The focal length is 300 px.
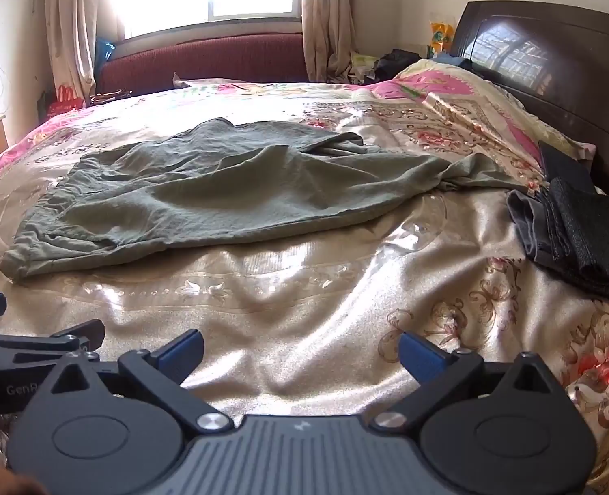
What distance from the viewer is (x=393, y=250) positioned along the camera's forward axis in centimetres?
26.7

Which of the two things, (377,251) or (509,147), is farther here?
(509,147)

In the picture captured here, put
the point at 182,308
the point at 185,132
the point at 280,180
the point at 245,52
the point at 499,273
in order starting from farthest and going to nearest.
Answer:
the point at 245,52
the point at 185,132
the point at 280,180
the point at 499,273
the point at 182,308

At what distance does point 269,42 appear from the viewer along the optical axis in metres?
1.764

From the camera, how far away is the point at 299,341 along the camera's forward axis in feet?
0.627

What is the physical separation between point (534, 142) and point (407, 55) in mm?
1211

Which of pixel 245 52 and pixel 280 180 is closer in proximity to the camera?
pixel 280 180

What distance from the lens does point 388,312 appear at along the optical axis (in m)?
0.196

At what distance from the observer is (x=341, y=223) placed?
0.295 metres

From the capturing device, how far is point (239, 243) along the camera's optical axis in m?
0.262

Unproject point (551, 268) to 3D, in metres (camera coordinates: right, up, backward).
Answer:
(0.281, -0.020, -0.257)

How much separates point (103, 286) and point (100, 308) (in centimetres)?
2.5

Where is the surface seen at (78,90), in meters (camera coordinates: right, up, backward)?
(-1.672, 1.207, -1.553)

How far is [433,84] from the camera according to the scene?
0.788 m

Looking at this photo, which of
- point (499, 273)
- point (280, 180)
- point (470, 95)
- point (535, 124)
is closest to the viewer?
point (499, 273)

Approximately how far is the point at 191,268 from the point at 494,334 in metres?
0.241

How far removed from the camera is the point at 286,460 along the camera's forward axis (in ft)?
0.144

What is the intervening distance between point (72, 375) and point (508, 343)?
0.249 meters

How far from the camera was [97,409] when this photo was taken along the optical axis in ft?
0.162

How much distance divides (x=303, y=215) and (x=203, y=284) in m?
0.123

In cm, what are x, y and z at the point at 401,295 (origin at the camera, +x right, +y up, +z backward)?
(6.9, -3.4, -20.7)

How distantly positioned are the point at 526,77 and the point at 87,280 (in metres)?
1.299

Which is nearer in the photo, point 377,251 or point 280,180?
point 377,251
